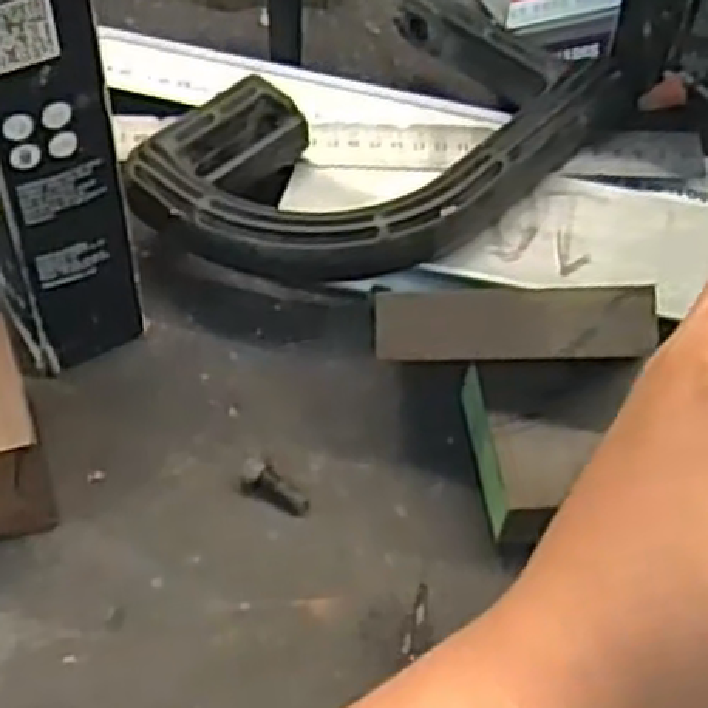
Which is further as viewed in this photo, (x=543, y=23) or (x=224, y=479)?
(x=543, y=23)

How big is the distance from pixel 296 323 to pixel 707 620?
0.287m

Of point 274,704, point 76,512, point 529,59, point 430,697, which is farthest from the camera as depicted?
point 529,59

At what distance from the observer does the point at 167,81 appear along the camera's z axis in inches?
22.41

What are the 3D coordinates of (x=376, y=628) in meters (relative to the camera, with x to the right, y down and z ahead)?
(0.008, 0.099, 0.427)

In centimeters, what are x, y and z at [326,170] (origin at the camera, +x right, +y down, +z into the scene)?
(-1.3, -8.4, 53.6)

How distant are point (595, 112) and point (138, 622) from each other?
0.294m

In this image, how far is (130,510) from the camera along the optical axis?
1.474ft

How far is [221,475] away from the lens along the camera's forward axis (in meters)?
0.461

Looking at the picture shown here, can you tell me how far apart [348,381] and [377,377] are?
0.012m

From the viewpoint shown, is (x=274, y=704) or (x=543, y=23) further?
(x=543, y=23)

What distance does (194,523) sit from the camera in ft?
1.468

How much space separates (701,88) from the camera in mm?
588

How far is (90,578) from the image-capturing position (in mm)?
433

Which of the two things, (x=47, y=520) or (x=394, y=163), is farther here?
(x=394, y=163)

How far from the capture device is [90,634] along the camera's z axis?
1.375ft

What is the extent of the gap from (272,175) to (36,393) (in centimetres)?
14.3

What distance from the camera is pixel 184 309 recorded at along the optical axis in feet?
1.682

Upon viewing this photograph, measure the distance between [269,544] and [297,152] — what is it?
183 millimetres

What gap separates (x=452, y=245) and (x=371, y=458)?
9.7 cm

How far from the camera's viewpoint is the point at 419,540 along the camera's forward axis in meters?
0.447

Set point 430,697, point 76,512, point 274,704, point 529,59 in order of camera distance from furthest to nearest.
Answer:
point 529,59 → point 76,512 → point 274,704 → point 430,697

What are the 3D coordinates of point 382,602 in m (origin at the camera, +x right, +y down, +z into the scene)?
(0.010, 0.091, 0.433)
